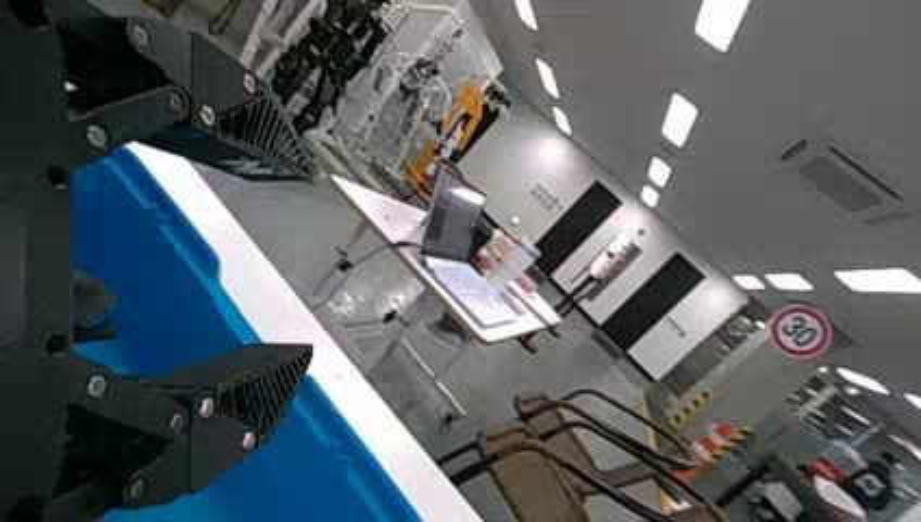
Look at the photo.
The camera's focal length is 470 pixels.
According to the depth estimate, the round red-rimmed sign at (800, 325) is 4.08 m from the camera.
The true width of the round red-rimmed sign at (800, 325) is 0.49 m.
